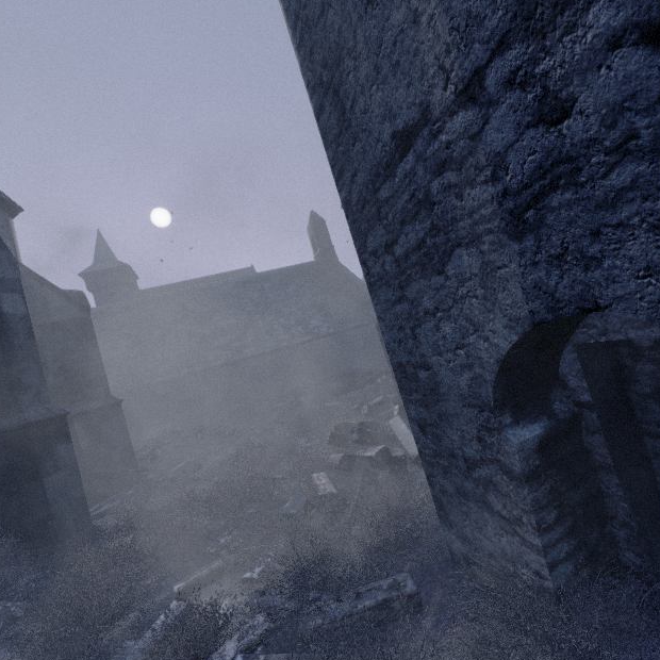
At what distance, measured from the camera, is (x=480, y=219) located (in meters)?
1.70

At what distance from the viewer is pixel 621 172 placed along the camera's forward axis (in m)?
1.12

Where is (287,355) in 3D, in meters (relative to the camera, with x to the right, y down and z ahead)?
(-2.43, 1.45, 19.70)

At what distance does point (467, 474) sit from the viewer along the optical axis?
2.35 meters

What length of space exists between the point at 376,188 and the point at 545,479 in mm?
2144

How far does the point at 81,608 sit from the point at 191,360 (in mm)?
16338

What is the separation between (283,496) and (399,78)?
4.63 metres

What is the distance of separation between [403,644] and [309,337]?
59.0 ft

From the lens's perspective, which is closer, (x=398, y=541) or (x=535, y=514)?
(x=535, y=514)

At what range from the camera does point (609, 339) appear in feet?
5.89

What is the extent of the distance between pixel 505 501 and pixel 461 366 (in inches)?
33.8

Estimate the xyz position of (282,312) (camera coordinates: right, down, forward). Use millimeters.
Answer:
(-3077, -1134, 22143)

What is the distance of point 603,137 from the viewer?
1145mm

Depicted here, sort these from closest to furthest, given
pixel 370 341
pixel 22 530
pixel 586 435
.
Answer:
1. pixel 586 435
2. pixel 22 530
3. pixel 370 341

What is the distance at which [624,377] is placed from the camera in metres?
1.98

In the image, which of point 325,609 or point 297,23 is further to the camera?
point 297,23

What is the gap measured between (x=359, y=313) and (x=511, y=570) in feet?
65.6

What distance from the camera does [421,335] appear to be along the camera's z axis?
2.45 meters

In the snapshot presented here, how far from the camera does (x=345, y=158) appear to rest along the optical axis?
9.16 feet

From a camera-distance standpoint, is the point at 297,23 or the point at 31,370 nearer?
the point at 297,23

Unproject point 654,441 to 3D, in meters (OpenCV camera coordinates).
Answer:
(1.83, 0.63, 1.92)

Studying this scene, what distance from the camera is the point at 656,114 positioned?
101 cm

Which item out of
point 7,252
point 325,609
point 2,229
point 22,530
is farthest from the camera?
point 2,229
